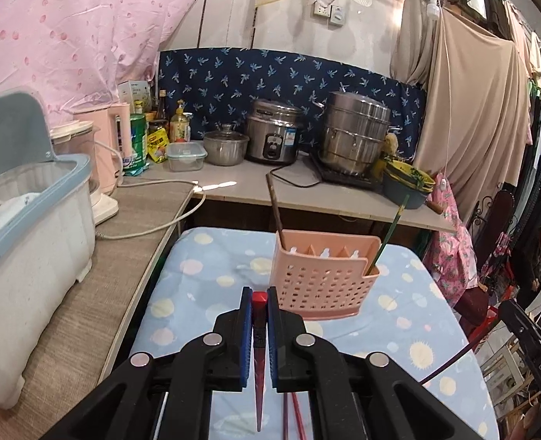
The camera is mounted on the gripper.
Would you say the steamer pot at (355, 135) or the point at (105, 231) is farther from the camera?

the steamer pot at (355, 135)

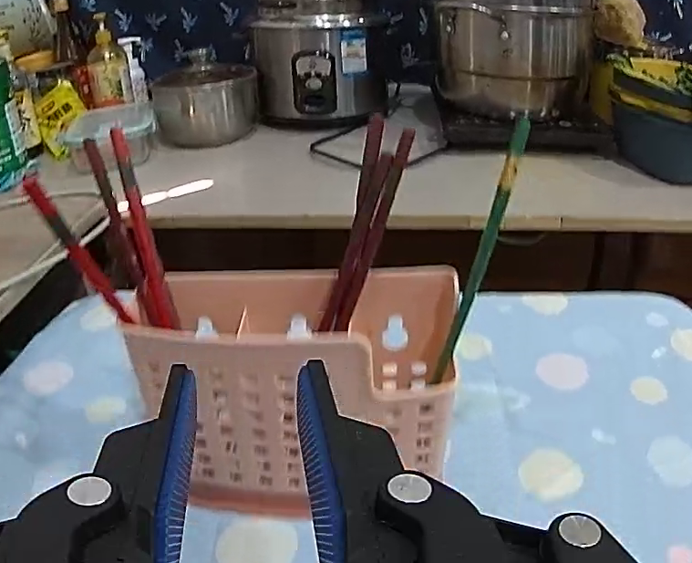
Would you say the green chopstick at (486, 243) or the blue spotted cloth at (651, 452) is farther from the camera?

the blue spotted cloth

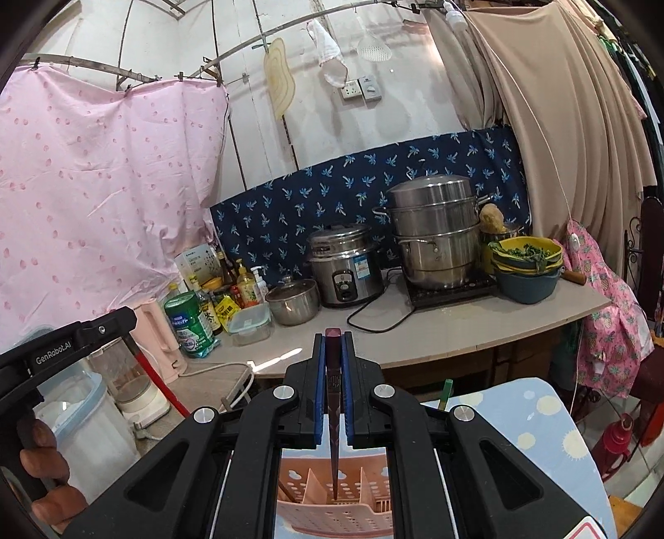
Would you say the point at (221, 303) or the point at (293, 430) is farther from the camera?

the point at (221, 303)

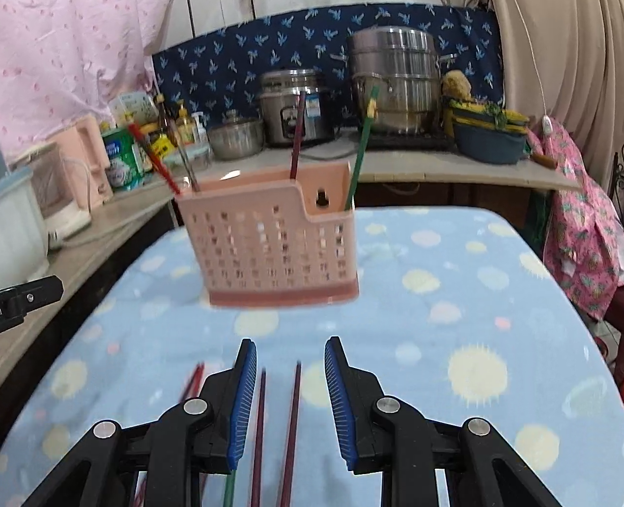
Would you say the stacked steel pot at (395, 78) or the light blue cloth at (459, 327) is farther from the camera?

the stacked steel pot

